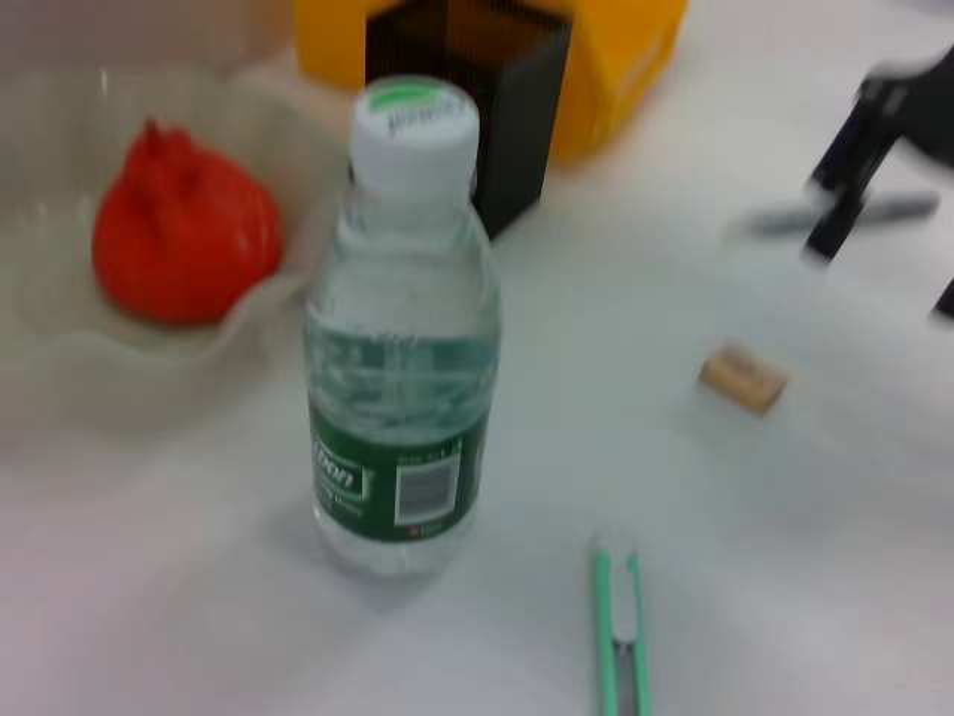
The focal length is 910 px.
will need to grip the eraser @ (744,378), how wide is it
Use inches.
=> 1.3 inches
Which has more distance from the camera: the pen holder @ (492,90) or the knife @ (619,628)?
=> The pen holder
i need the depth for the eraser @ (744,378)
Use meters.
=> 0.397 meters
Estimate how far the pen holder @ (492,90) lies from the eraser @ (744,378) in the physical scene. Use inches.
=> 6.5 inches
